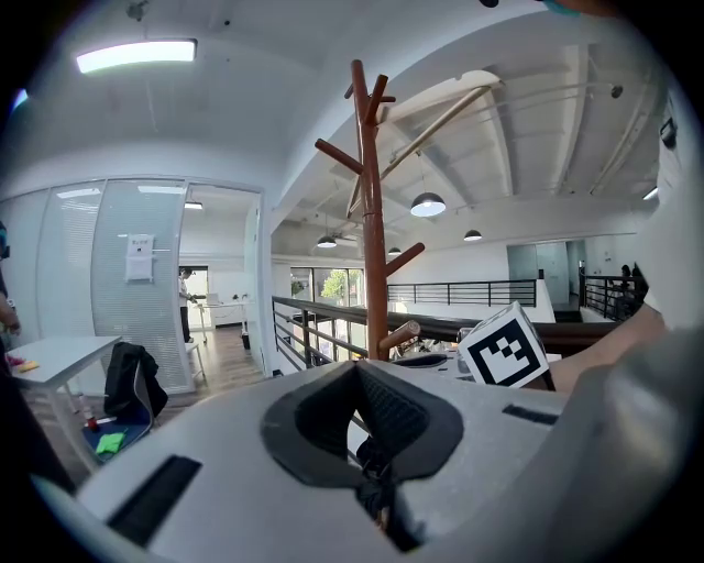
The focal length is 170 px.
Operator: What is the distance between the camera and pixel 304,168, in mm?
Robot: I'd say 1304 mm.
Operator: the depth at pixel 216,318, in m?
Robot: The depth is 3.549 m.
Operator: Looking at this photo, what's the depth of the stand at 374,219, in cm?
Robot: Somewhere near 24.5 cm.
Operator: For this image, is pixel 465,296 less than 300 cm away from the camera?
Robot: no
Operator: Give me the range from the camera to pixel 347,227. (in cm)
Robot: It's about 530.1 cm away.
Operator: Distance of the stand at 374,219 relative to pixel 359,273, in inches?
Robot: Looks like 248.1 in.
